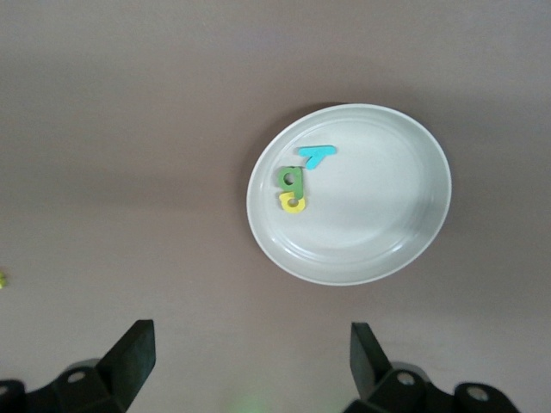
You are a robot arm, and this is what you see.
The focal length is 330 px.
How far is the point at [65, 83] from where the picture was taken? Answer in a sentence. Its depth is about 30.0 centimeters.
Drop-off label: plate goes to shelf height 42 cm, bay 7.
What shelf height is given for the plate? 42 cm
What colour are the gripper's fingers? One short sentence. The gripper's fingers are black.
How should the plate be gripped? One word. Gently
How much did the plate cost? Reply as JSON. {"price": null, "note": "can't tell from the photo"}
